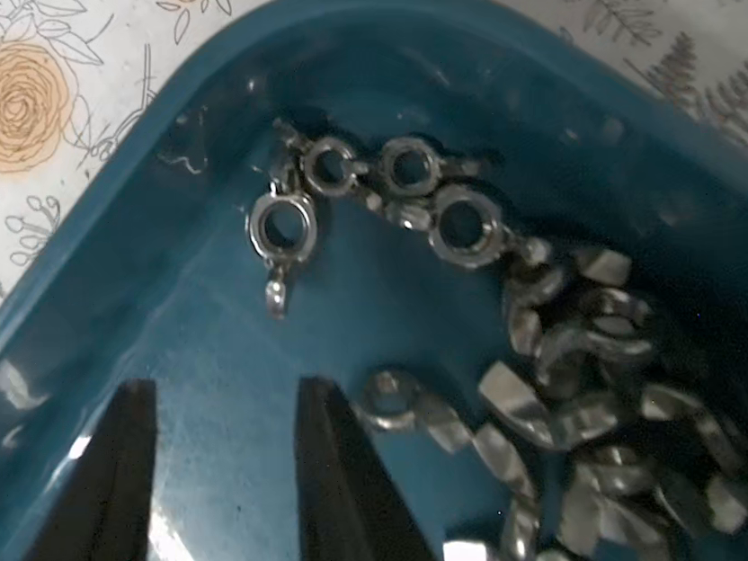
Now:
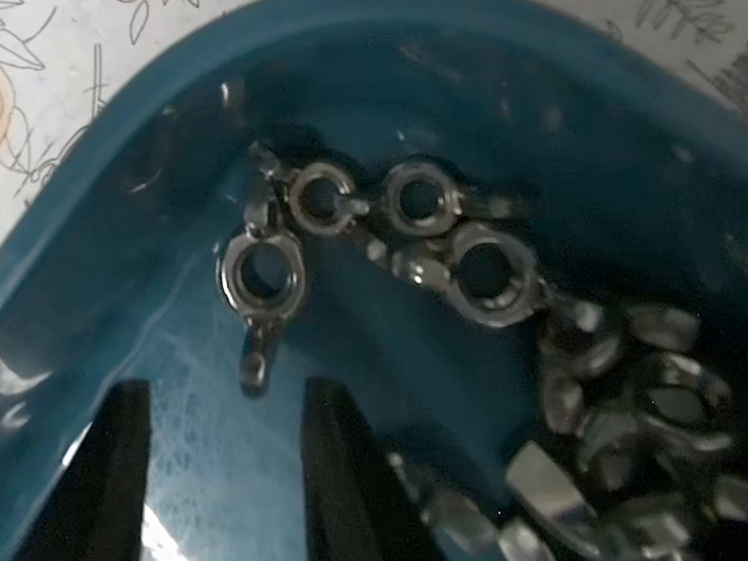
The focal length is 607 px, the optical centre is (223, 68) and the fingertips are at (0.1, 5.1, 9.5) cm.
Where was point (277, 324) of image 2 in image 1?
[294, 266]
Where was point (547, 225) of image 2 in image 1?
[512, 187]
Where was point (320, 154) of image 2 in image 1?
[329, 130]
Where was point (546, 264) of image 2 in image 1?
[510, 217]
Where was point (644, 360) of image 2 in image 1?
[588, 294]
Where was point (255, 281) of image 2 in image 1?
[276, 234]
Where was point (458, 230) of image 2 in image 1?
[440, 190]
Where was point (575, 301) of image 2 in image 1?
[530, 239]
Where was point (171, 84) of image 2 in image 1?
[208, 68]
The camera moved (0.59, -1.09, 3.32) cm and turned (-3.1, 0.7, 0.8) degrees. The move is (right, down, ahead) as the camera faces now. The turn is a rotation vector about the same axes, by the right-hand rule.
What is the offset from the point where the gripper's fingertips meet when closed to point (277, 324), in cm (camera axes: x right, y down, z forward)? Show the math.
Match in image 1: (294, 266)
Lens distortion: small
With the camera's turn undone = (294, 266) rotated by (3.1, -0.7, -0.8) degrees = (288, 229)
Parallax in y = 229 - 324 = -95 px
Pixels from centre = 229 - 68 = 161 px
Depth = (focal length * move down - pixels from centre * move ahead) / parallax = (607 * (-1.09) - 161 * 3.32) / (-95) = (-661.63 - 534.52) / (-95) = -1196.15 / (-95) = 12.6 cm
Right of the camera ≈ 1.1 cm
Down from the camera ≈ 5.0 cm
From the fingertips = (right, down, depth) - fingertips = (1.1, 5.0, 12.6) - (0.1, 5.1, 9.5) = (1.0, -0.1, 3.1) cm
Between the fingers? no
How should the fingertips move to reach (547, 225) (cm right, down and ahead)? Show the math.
Match in image 1: (512, 187)
Lens distortion: small
With the camera's turn undone = (512, 187) rotated by (3.1, -0.7, -0.8) degrees = (502, 149)
Parallax in y = 149 - 225 = -76 px
Pixels from centre = 149 - 68 = 81 px
Depth = (focal length * move down - pixels from centre * move ahead) / parallax = (607 * (-1.09) - 81 * 3.32) / (-76) = (-661.63 - 268.92) / (-76) = -930.55 / (-76) = 12.2 cm
Right of the camera ≈ 6.5 cm
Down from the camera ≈ 2.9 cm
From the fingertips = (right, down, depth) - fingertips = (6.5, 2.9, 12.2) - (0.1, 5.1, 9.5) = (6.4, -2.2, 2.7) cm
Between the fingers? no
